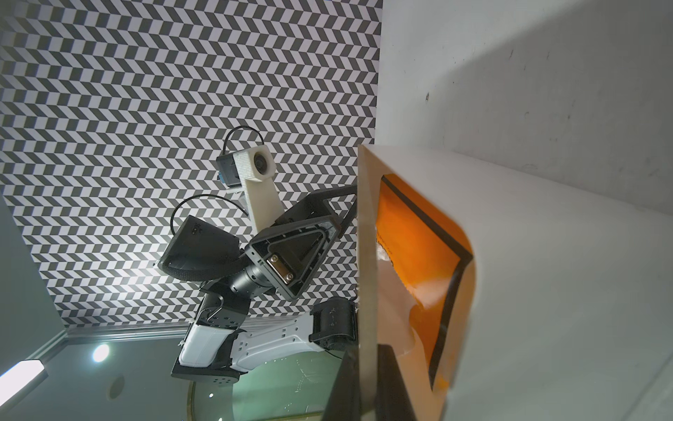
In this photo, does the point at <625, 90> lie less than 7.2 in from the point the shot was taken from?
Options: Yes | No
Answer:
Yes
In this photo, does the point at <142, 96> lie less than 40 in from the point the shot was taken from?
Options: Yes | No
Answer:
Yes
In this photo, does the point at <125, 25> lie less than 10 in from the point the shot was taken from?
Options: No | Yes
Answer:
No
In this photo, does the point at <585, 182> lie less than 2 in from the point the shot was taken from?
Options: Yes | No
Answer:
No
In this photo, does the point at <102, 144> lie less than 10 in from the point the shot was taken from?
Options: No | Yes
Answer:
No
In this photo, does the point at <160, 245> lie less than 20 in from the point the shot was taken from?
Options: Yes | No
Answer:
No
